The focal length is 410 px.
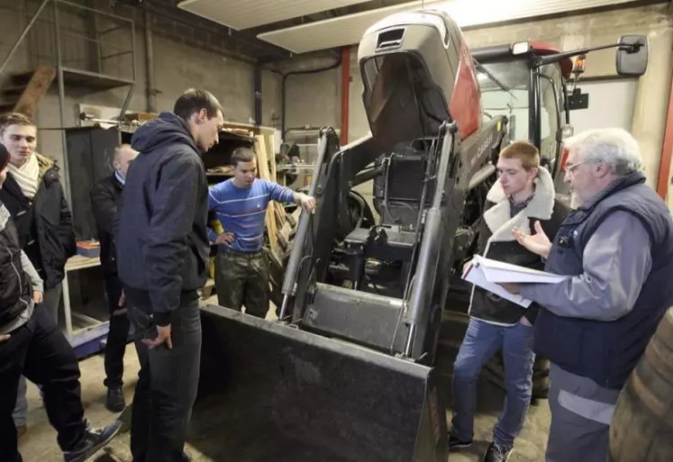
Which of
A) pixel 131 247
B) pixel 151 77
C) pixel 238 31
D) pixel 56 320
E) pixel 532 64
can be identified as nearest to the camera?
pixel 131 247

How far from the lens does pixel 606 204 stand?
129 centimetres

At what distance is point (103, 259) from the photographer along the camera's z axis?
8.63 feet

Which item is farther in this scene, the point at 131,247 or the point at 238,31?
the point at 238,31

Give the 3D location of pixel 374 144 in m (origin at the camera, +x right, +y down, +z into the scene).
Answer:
(0.23, -0.53, 2.55)

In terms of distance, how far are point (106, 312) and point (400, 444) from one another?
10.5 ft

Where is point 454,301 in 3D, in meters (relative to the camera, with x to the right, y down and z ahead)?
(1.01, 0.60, 3.54)

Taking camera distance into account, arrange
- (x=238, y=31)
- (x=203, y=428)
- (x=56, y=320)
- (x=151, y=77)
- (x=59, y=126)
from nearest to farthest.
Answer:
1. (x=203, y=428)
2. (x=56, y=320)
3. (x=59, y=126)
4. (x=151, y=77)
5. (x=238, y=31)

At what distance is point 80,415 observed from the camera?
6.64ft

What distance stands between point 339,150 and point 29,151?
1692 mm

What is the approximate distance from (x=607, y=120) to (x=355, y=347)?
19.3 feet

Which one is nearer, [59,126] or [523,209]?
[523,209]

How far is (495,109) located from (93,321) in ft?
12.4

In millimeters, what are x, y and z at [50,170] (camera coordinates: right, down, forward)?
(-1689, -356, 2445)

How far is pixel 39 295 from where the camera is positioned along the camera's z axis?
6.17 feet

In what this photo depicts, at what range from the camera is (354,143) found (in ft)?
8.34

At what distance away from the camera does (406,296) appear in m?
2.03

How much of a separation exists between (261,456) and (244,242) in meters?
1.34

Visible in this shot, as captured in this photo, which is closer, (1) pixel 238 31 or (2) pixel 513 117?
(2) pixel 513 117

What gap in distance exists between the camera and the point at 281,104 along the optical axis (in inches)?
330

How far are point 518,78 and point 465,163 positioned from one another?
1.55 metres

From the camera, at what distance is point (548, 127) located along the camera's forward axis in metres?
3.35

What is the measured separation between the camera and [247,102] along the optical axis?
762cm
